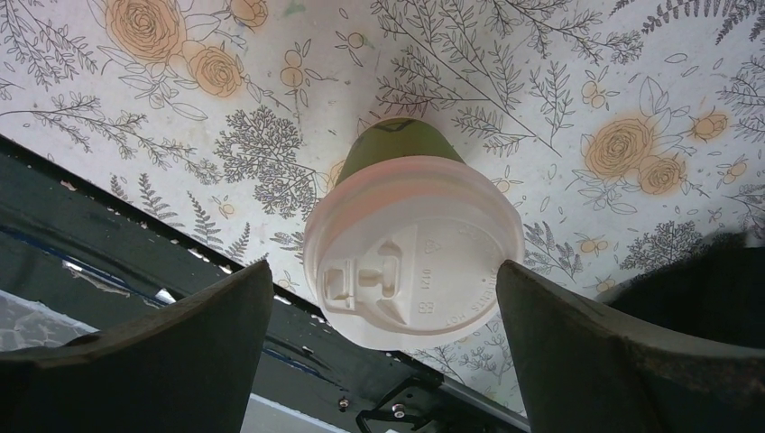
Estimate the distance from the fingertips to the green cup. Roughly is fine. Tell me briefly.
I estimate 9 cm.

